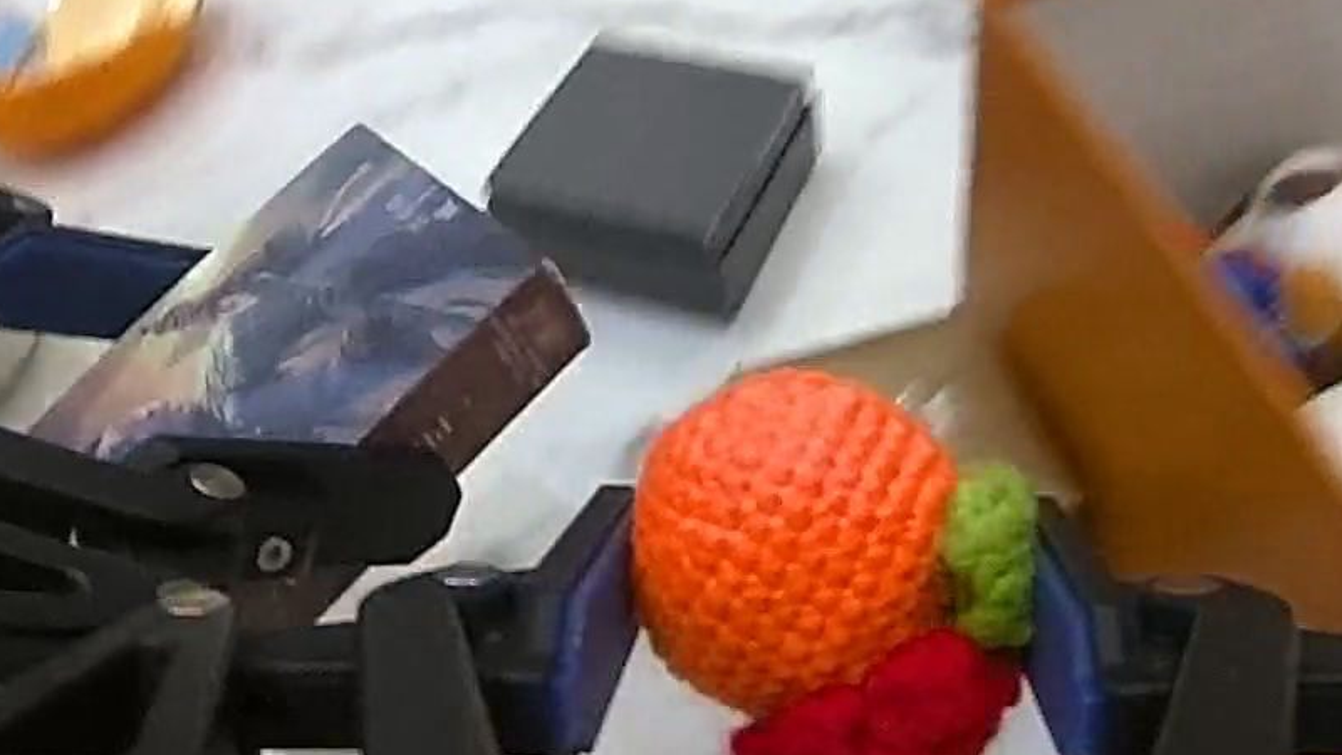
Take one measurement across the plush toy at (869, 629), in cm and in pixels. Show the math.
True size ≈ 4.3 cm
Opposite edges: (636, 499), (1009, 707)
Size in pixels = sqrt((1009 - 636)^2 + (707 - 499)^2) = 427 px
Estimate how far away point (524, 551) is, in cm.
28.7
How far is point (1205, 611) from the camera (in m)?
0.093
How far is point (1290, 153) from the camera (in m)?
0.313
